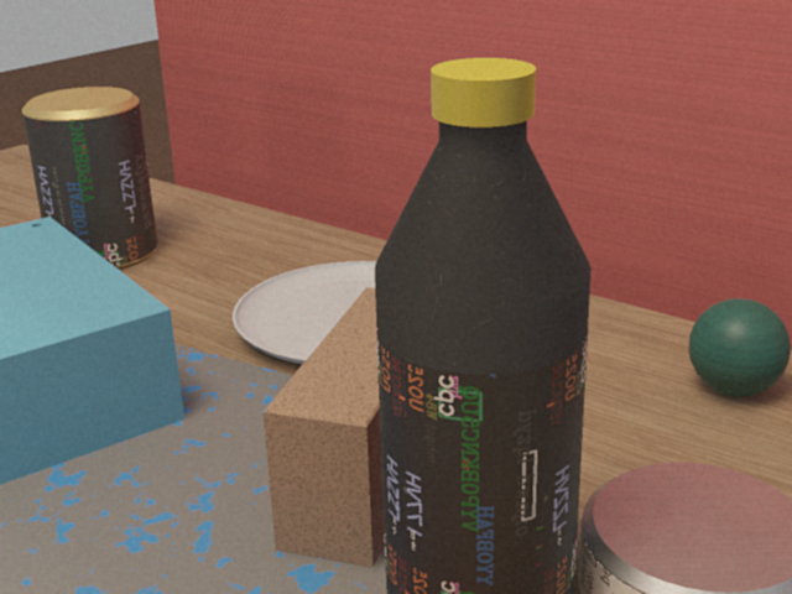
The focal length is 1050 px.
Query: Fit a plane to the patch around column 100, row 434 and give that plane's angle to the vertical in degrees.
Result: 0
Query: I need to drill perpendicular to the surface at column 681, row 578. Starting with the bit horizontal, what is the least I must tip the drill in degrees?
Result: 90
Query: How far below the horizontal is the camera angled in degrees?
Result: 24
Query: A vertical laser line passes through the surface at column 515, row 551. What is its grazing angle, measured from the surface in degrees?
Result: 0
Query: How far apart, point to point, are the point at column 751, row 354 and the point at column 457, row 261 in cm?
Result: 25.5
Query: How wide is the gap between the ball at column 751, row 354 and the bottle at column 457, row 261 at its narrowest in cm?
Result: 16.0
